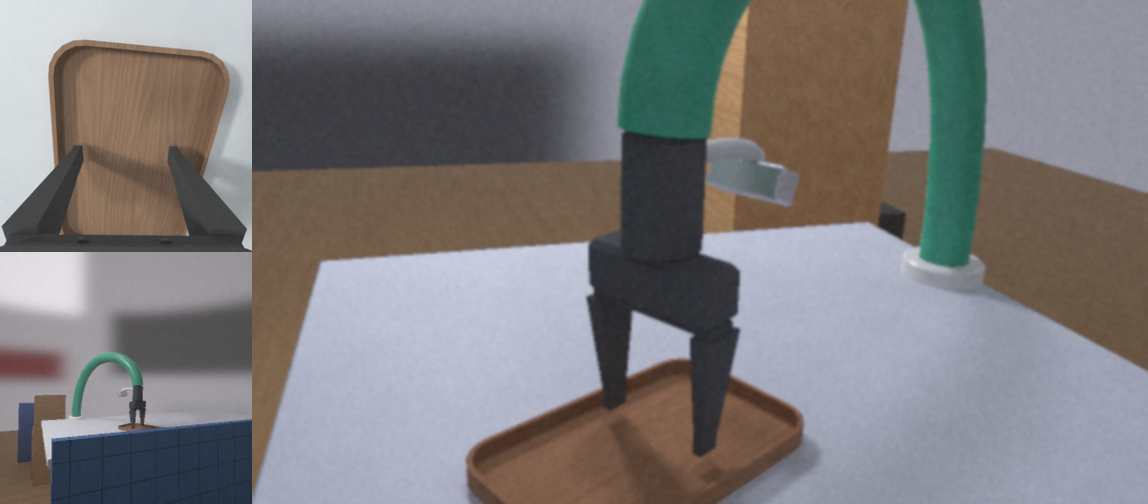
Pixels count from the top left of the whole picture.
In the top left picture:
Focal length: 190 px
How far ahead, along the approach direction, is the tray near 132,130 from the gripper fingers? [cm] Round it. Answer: 1 centimeter
